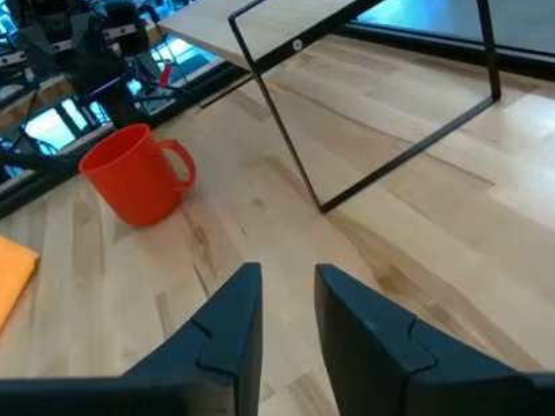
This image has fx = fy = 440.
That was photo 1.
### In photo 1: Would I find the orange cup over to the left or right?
Left.

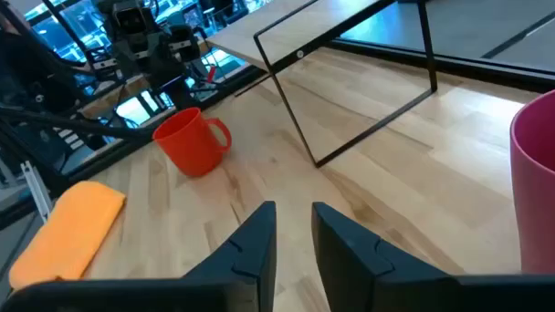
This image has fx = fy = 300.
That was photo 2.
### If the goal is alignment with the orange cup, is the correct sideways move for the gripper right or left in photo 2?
Left.

